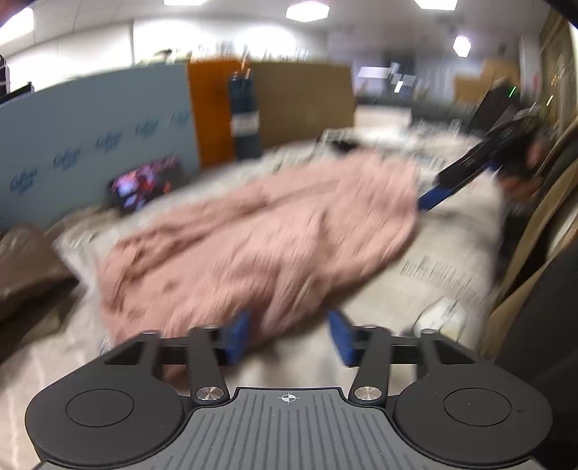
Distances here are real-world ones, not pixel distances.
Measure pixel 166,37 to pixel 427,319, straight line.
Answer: 458.3 centimetres
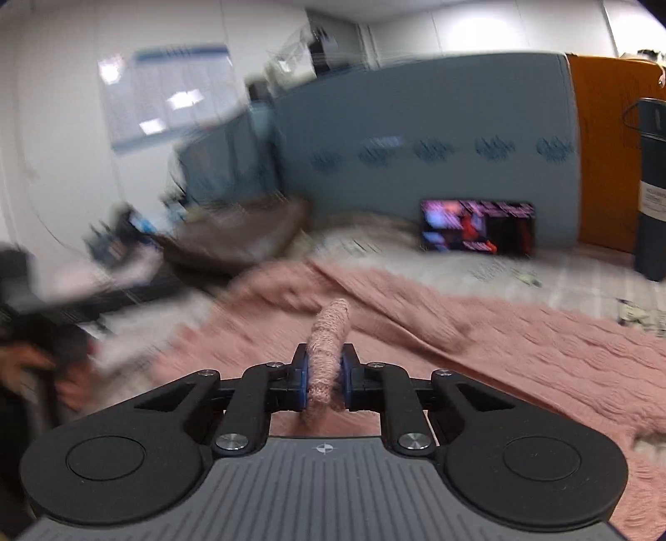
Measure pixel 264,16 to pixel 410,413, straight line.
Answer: 355.5 centimetres
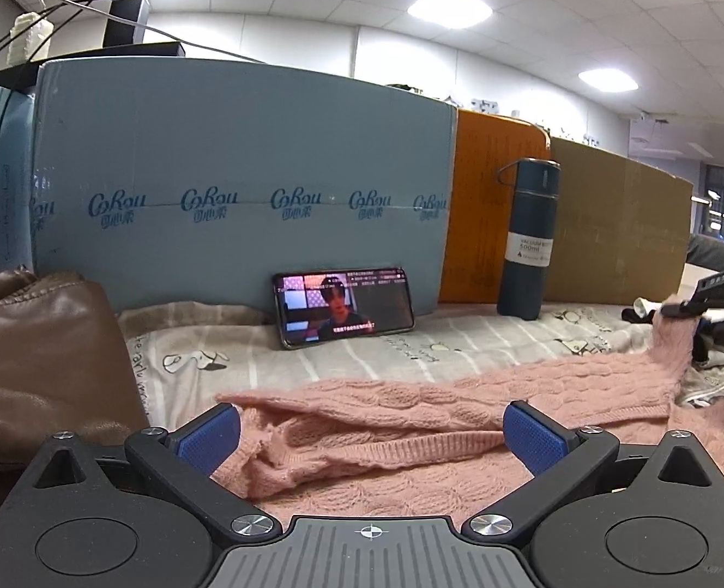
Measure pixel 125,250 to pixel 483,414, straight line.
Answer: 31.3 centimetres
